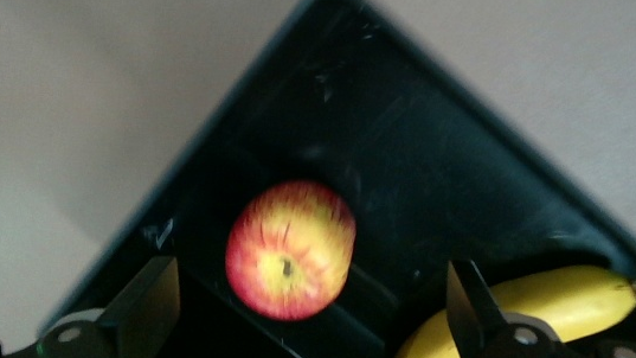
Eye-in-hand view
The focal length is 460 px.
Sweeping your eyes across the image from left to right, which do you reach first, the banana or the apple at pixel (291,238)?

The apple.

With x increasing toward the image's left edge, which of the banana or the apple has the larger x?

The apple.

